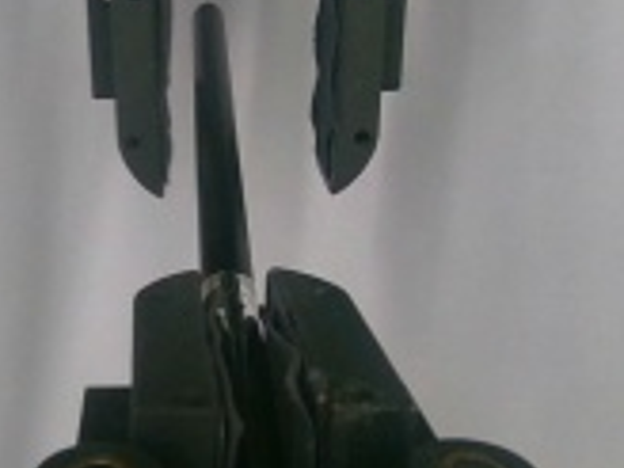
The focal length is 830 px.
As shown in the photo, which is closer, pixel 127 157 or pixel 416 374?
pixel 127 157

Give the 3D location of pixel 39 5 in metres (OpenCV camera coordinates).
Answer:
(-0.083, -0.070, 0.247)

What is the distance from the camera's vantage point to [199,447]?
78 millimetres

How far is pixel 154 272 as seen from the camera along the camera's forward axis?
0.24 metres

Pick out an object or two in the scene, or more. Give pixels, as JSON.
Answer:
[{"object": "rod", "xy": [218, 161]}]

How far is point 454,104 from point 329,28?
0.10 m

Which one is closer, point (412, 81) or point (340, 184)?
point (340, 184)

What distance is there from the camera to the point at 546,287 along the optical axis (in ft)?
0.81

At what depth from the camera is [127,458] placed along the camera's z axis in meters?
0.07

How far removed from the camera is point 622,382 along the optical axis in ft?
0.81

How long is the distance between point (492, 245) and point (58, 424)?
0.14 meters

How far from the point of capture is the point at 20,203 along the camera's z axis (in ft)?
0.79

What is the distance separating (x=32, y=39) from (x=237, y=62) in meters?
0.06

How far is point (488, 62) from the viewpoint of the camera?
254 mm

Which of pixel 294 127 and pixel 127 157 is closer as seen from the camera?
pixel 127 157

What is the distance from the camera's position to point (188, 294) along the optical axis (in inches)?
4.48

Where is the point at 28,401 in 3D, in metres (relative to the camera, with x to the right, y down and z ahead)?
(-0.084, 0.050, 0.233)

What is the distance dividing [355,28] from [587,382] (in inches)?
5.45
